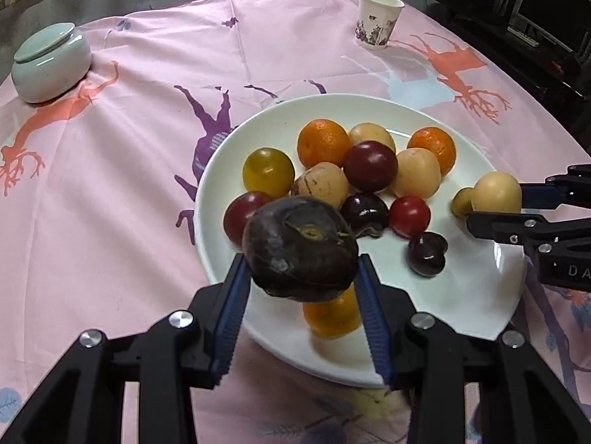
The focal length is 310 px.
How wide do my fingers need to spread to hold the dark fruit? 4.1 cm
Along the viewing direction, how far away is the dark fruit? 10.2 cm
